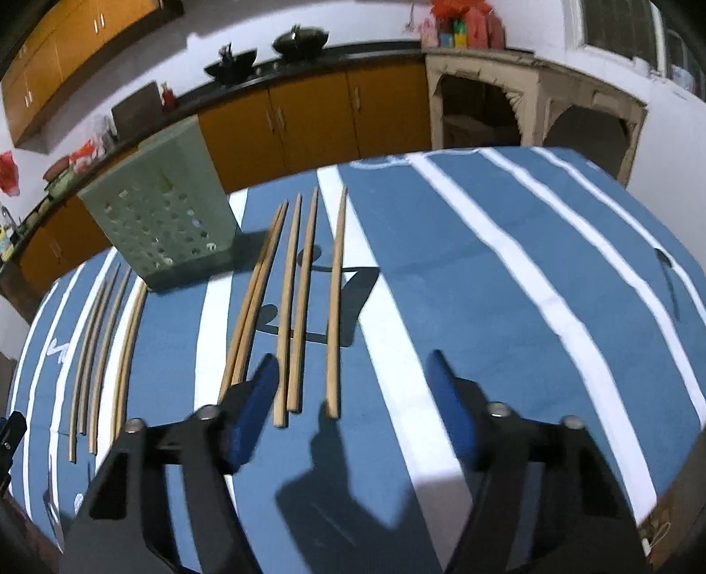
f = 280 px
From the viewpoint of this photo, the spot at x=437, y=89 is 1051 mm away.
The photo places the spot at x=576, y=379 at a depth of 135 mm.
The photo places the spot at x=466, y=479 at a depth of 115 mm.
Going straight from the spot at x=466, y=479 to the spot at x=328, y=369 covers 109 mm.
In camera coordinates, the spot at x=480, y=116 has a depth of 1086 mm.
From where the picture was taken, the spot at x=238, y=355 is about 183 mm away.
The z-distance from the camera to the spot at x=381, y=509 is 112 mm.
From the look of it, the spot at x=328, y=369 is 169 mm from the camera.
